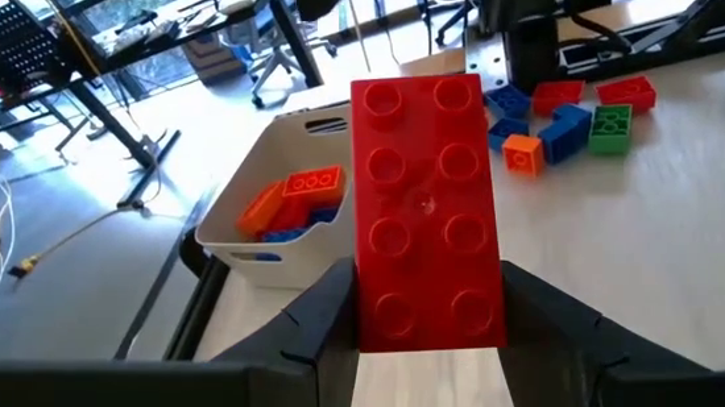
Of the point at 517,381 and the point at 309,62, is the latter farther from the camera? (Y/N) -> Y
What distance is the point at 574,211 from the camera at (m)? -> 0.37
So how far is the point at 17,250 from the point at 517,381 (m)? -> 3.53
Could you work out the distance between the point at 574,211 and the point at 152,277 (m)? -> 2.10
Calculate the distance from the point at 25,144 to the point at 63,52. (in m) -> 2.77
